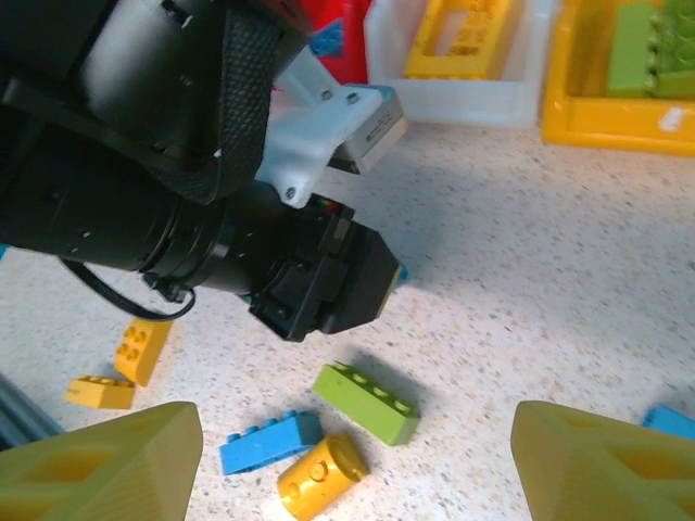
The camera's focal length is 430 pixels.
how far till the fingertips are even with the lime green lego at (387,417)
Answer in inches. 4.5
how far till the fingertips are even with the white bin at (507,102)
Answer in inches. 8.8
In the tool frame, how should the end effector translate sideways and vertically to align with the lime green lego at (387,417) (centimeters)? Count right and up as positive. 2.0, -11.7
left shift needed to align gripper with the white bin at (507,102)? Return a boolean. false
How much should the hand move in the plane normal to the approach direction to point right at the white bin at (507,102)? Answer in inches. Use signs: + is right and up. 3.9, 1.8
